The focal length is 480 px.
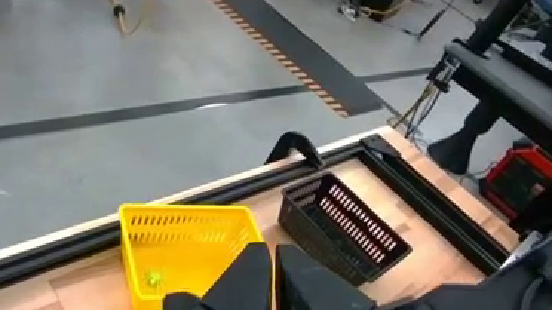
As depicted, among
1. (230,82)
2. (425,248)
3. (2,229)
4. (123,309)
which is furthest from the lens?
(230,82)

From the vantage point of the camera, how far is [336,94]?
302.9cm

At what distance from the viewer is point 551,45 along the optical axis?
132.7 centimetres

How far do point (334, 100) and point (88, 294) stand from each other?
260.3cm

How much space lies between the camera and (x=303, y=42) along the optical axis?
3.437 meters

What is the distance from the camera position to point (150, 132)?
79.26 inches

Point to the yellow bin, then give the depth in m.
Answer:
[181, 243], 0.530 m

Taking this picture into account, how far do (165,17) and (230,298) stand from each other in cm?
302.3

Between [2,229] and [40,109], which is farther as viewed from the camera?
[40,109]

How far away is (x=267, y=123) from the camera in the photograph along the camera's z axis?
2.455 m

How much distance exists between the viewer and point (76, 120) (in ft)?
6.155

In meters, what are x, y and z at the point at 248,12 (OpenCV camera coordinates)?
(-0.204, -1.001, 3.440)

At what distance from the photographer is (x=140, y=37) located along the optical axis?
2.596 metres

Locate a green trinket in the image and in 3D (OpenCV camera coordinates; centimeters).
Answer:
(152,279), at (-12.9, 12.9, 48.2)

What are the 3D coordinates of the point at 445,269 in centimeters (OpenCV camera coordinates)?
(24.6, 16.8, 71.9)

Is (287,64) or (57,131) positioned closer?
(57,131)

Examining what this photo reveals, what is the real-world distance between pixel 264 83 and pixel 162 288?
234.1 centimetres

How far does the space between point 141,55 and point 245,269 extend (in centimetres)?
251.9

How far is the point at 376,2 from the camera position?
4526 mm
